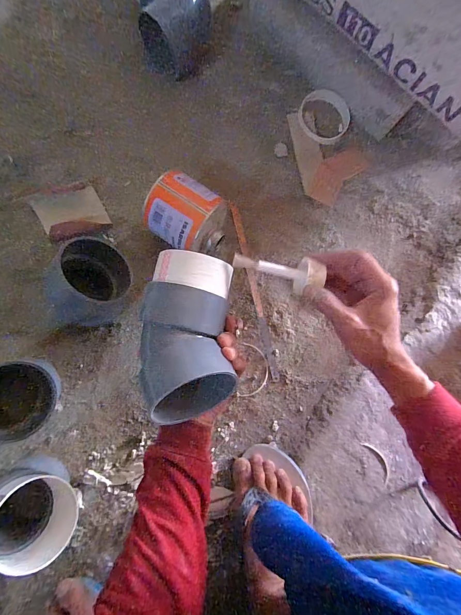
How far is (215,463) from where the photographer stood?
19.28 inches

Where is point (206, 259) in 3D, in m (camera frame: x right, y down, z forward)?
(-0.025, -0.052, 0.338)

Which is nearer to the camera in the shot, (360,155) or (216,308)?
(216,308)

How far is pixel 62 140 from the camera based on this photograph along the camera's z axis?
0.531 m

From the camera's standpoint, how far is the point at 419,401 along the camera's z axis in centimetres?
31.6

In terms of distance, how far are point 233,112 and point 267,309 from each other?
1.161ft

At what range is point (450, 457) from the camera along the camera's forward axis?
29.8cm

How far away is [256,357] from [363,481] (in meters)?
0.242

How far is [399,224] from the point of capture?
1.852 feet

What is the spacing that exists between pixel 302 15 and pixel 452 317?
21.66 inches

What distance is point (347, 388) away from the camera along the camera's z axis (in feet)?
1.604

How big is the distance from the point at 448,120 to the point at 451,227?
17.6 cm

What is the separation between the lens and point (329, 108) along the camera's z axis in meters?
0.564

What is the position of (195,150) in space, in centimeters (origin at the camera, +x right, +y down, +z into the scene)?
(-6.0, -27.0, 53.6)

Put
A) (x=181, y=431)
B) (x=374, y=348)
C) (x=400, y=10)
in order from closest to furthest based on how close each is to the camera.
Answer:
(x=374, y=348) → (x=181, y=431) → (x=400, y=10)

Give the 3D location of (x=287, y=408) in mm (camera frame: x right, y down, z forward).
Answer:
(91, 162, 501)

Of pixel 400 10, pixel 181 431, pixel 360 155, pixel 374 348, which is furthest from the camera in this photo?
pixel 360 155

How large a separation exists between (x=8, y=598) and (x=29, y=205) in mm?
604

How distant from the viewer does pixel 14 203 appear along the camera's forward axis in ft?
1.680

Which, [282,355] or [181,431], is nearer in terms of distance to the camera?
[181,431]

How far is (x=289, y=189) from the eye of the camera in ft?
1.789

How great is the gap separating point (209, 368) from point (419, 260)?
45.1 centimetres

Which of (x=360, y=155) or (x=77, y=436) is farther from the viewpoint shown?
(x=360, y=155)
